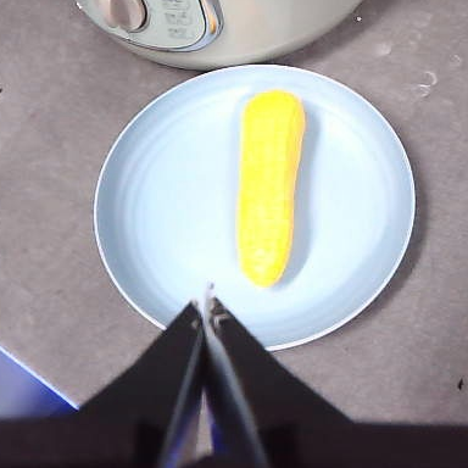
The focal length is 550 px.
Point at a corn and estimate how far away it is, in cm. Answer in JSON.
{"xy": [273, 117], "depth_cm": 34.4}
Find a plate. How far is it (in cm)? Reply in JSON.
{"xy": [165, 200], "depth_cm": 36.9}
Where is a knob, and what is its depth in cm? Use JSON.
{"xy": [121, 5], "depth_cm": 34.1}
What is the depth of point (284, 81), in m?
0.380
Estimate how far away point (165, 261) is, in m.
0.350
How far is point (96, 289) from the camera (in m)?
0.357
